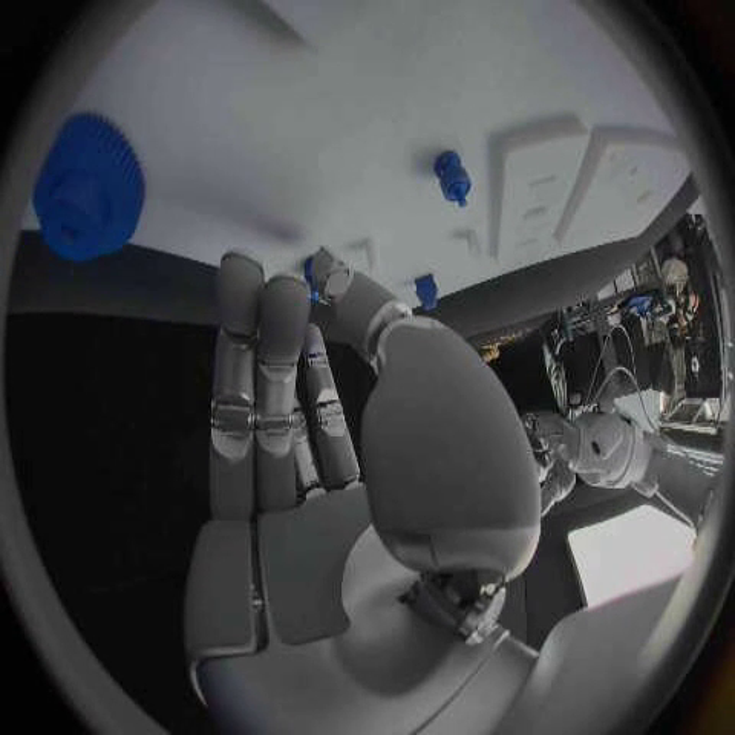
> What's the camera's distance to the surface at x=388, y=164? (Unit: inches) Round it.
That's 3in.
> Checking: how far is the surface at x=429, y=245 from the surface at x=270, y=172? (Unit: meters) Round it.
approx 0.12m
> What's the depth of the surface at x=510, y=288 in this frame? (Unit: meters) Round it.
I'd say 0.25m.
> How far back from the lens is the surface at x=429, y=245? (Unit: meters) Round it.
Depth: 0.14m.
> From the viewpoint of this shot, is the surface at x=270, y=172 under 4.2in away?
Yes.
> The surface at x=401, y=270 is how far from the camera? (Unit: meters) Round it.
Depth: 0.17m.
